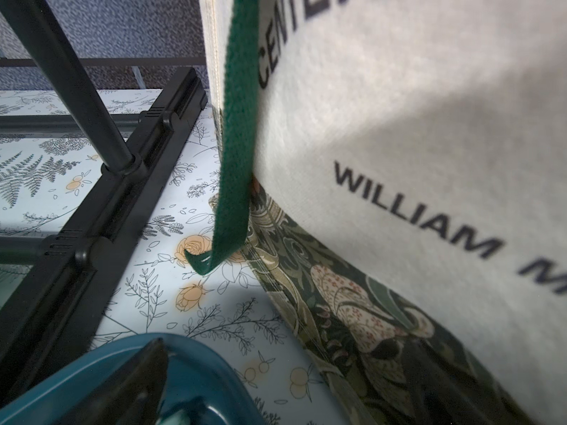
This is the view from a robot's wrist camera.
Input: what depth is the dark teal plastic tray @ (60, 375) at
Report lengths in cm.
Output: 9.0
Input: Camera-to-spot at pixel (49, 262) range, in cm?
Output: 14.7
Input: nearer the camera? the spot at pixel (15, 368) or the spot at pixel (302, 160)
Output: spot at pixel (302, 160)
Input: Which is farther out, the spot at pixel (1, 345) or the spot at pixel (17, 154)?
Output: spot at pixel (17, 154)
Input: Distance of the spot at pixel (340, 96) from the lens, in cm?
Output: 6.2
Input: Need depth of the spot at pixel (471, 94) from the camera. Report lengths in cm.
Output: 4.5
